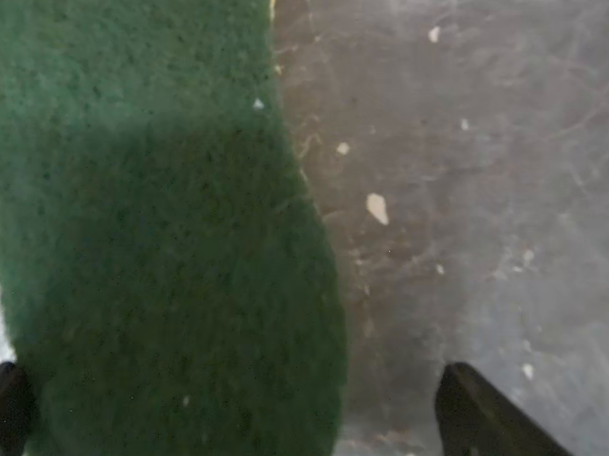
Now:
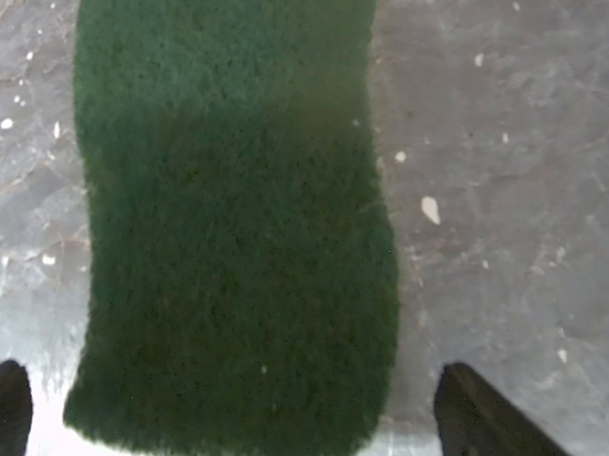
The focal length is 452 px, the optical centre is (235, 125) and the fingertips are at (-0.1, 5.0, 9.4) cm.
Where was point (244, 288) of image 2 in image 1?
[152, 312]
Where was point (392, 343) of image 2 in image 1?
[341, 356]
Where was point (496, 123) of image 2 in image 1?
[454, 108]
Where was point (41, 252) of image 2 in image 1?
out of view
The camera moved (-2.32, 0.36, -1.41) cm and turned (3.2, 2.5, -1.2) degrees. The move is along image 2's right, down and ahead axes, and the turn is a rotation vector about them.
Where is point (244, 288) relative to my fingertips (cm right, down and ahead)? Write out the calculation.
Match in image 1: (152, 312)
Lens distortion: small
Without the rotation = (152, 312) rotated by (-3.2, -2.5, 1.2) degrees = (125, 342)
Parallax in x = 125 − 244 = -119 px
Pixels from centre = 125 − 235 = -110 px
Depth = (focal length × move right − pixels from centre × move ahead) / parallax = (452 × (-2.32) − (-110) × (-1.41)) / (-119) = (-1048.64 − 155.1) / (-119) = -1203.74 / (-119) = 10.1 cm
Right of the camera ≈ 0.2 cm
Down from the camera ≈ 3.4 cm
Offset = (right, down, depth) − fingertips = (0.2, 3.4, 10.1) − (-0.1, 5.0, 9.4) = (0.3, -1.6, 0.7) cm
Between the fingers? maybe
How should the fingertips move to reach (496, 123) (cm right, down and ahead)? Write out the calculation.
Match in image 1: (454, 108)
Lens distortion: small
Without the rotation = (454, 108) rotated by (-3.2, -2.5, 1.2) degrees = (430, 138)
Parallax in x = 430 − 496 = -66 px
Pixels from centre = 430 − 235 = 195 px
Depth = (focal length × move right − pixels from centre × move ahead) / parallax = (452 × (-2.32) − 195 × (-1.41)) / (-66) = (-1048.64 − (-274.95)) / (-66) = -773.69 / (-66) = 11.7 cm
Right of the camera = (x − centre x) × depth / focal length = (496 − 235) × 11.7 / 452 = 6.8 cm
Down from the camera = (y − centre y) × depth / focal length = (123 − 125) × 11.7 / 452 = -0.1 cm
Offset = (right, down, depth) − fingertips = (6.8, -0.1, 11.7) − (-0.1, 5.0, 9.4) = (6.9, -5.1, 2.3) cm
Between the fingers? no
